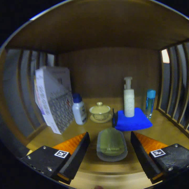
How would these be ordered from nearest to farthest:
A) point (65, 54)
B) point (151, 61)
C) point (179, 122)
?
point (179, 122)
point (151, 61)
point (65, 54)

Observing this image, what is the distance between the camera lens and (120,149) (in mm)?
142

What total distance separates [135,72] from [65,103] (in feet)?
1.106

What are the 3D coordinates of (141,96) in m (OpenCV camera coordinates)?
(0.227, 0.011, 0.373)

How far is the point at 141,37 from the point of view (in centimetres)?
19.4

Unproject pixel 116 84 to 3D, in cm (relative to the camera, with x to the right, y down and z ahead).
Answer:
(9.9, -5.4, 38.0)

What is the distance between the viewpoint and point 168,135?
16.3 centimetres

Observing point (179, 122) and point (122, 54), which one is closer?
point (179, 122)

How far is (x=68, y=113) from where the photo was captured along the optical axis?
330 millimetres

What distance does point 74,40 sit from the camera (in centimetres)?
24.3

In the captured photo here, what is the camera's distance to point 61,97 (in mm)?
296

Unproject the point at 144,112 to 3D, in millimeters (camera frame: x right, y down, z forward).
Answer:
(243, 102, 363)

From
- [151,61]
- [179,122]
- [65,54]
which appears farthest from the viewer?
[65,54]

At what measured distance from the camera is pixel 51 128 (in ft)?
0.843

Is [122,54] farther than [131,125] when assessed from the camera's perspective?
Yes

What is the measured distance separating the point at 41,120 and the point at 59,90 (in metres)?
0.165

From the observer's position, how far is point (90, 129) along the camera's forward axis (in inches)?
11.10

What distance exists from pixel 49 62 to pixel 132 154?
51.0cm

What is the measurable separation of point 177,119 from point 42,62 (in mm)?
604

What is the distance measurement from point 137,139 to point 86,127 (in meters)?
0.228

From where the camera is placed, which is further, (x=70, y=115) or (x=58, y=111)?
(x=70, y=115)

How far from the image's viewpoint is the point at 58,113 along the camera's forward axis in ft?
0.885

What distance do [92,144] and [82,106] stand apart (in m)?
0.154
